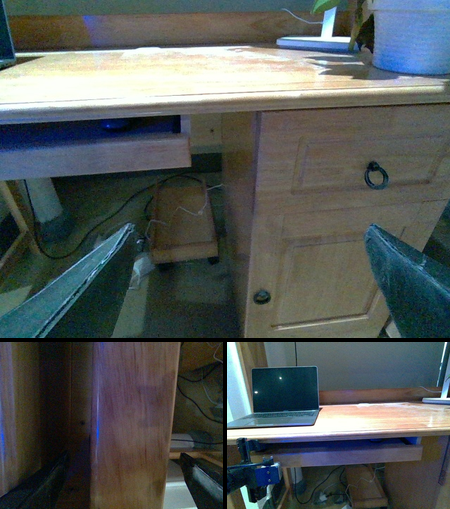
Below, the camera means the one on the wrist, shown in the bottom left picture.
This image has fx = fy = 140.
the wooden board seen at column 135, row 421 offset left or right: right 0.005 m
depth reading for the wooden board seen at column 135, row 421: 0.081 m
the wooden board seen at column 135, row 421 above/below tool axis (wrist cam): up 0.032 m
